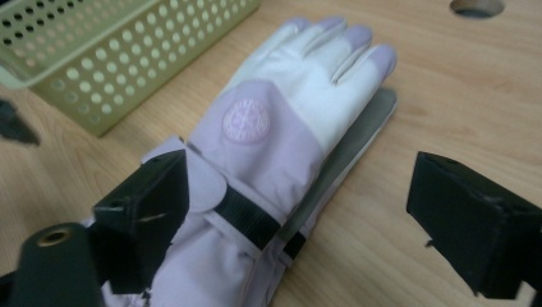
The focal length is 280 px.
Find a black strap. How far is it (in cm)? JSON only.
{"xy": [247, 221], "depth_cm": 13.7}
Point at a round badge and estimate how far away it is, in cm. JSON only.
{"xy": [246, 119], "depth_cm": 16.2}
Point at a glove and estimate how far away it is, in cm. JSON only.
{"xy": [281, 128], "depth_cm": 16.6}
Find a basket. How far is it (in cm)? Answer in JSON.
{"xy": [115, 58], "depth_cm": 26.2}
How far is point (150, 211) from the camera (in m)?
0.070
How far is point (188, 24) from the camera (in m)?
0.306
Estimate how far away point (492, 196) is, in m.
0.064
